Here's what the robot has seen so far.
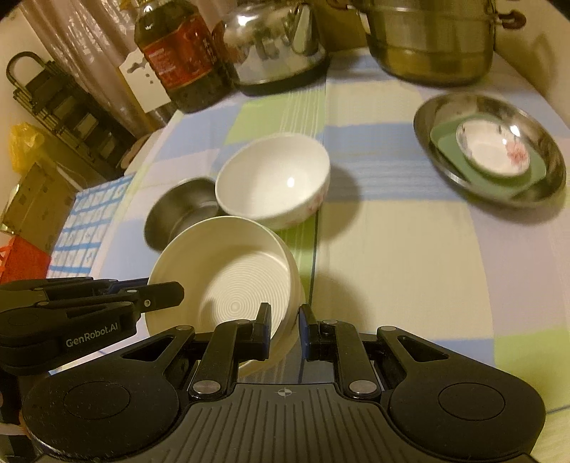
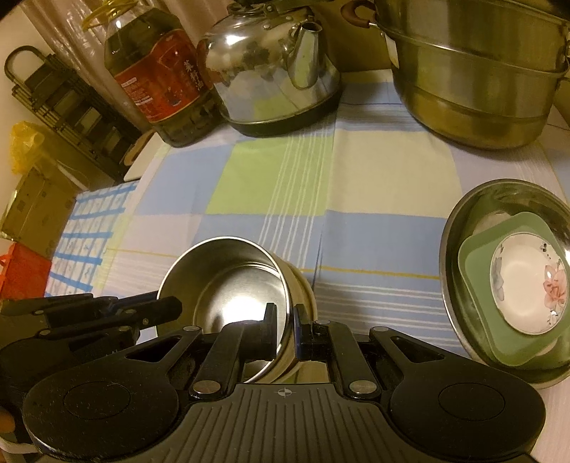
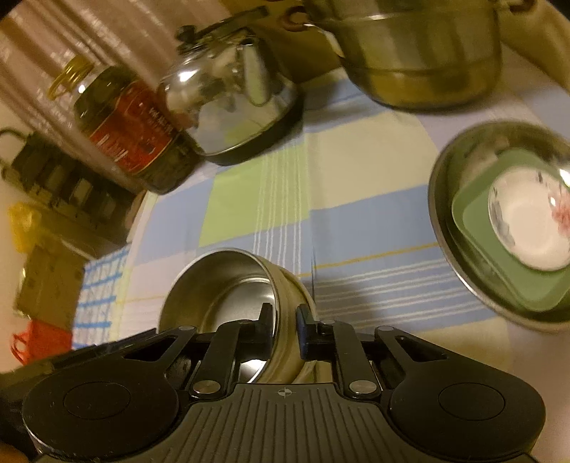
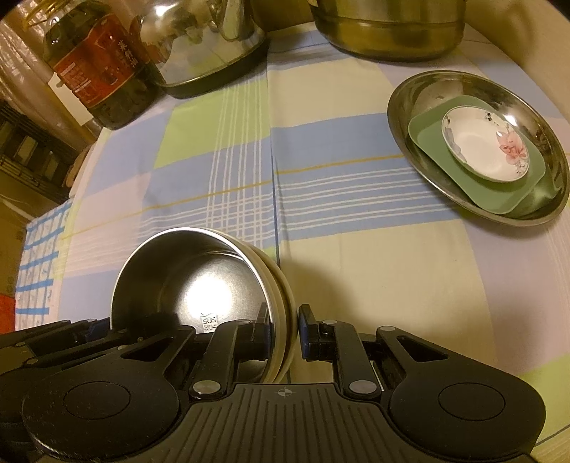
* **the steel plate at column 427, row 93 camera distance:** 22.9 cm.
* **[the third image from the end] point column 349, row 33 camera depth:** 36.2 cm.
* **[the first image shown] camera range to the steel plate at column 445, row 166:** 23.0 cm.
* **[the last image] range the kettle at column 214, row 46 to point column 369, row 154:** 29.5 cm.
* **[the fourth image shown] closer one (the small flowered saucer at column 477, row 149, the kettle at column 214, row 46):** The small flowered saucer.
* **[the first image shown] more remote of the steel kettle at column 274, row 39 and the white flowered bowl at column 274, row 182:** The steel kettle.
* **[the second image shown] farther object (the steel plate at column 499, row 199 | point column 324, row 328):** The steel plate at column 499, row 199.
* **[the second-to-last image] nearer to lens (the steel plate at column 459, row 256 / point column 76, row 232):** The steel plate at column 459, row 256.
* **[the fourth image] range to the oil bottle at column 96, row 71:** 30.3 cm.
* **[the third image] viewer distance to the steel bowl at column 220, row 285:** 19.8 cm.
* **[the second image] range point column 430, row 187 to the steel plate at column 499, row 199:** 8.8 cm.
